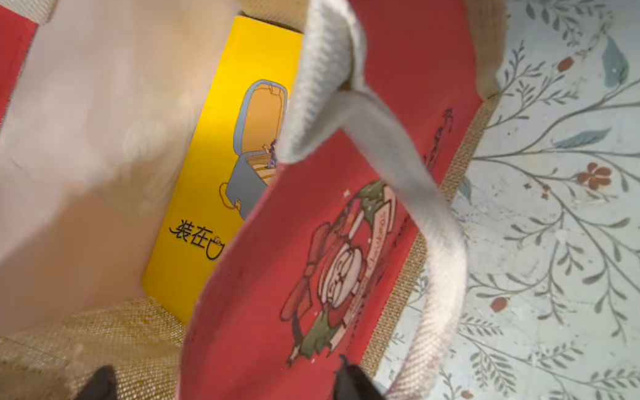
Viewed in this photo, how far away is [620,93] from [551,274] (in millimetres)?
113

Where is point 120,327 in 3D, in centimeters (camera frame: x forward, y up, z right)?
(25.6, -7.7, -13.0)

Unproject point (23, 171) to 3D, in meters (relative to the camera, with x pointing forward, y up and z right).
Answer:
(0.190, 0.013, -0.155)

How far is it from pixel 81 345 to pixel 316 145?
0.698 ft

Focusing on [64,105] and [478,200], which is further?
[478,200]

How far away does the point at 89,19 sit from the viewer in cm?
18.6

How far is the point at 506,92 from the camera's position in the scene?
311mm

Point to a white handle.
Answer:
[422,208]

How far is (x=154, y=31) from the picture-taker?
228 mm

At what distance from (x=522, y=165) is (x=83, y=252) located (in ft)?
0.962

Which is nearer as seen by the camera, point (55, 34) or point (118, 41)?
point (55, 34)

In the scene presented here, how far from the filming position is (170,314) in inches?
11.53

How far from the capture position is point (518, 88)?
310 mm

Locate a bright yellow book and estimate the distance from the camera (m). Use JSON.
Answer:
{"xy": [230, 152], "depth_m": 0.283}

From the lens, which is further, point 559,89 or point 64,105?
point 559,89

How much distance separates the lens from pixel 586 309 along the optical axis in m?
0.302

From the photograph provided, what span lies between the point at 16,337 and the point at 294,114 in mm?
228

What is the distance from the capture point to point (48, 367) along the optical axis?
0.196 meters

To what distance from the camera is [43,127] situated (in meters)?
0.191
